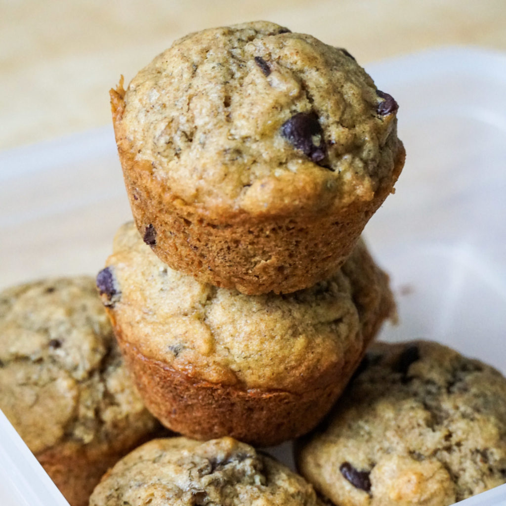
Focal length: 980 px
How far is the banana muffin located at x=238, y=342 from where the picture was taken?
About 0.183m.

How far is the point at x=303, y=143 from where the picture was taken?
About 0.162m.

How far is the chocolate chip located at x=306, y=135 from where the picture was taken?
About 0.162m.

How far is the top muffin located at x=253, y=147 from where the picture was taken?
About 0.162m.

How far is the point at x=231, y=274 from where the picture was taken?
About 0.175m.

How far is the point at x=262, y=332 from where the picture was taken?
About 0.183m.

